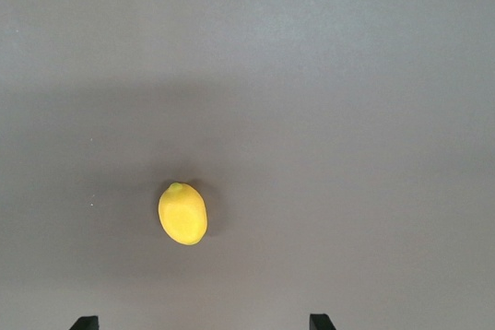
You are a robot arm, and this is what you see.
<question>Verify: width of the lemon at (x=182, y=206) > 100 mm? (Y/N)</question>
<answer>N</answer>
